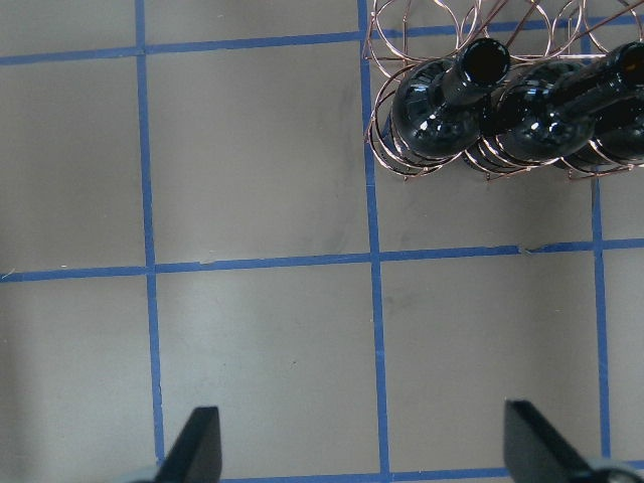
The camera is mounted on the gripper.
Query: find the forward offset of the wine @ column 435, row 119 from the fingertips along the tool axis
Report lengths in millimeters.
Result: 172
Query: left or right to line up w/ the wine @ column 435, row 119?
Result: right
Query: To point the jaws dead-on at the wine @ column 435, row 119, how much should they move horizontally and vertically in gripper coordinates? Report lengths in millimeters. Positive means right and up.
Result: (64, 127)
